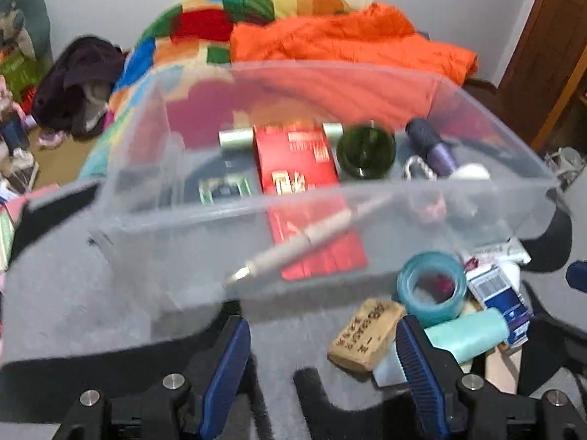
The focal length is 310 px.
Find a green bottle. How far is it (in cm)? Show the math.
Location: (366, 153)
Edges: (334, 154), (396, 149)
Size in pixels = sqrt((396 - 334)^2 + (154 - 149)^2) = 62 px
Actual size ≈ 4.4 cm
Distance = focal length * actual size / size in pixels = 310 * 4.4 / 62 = 22.0 cm
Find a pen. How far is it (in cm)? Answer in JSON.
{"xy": [303, 242], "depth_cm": 13.4}
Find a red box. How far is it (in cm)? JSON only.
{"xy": [296, 163], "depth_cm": 20.9}
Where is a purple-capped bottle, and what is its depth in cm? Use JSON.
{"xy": [432, 151], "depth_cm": 25.1}
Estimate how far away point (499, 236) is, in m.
0.196
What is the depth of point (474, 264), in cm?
17.2
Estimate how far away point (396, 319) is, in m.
0.143
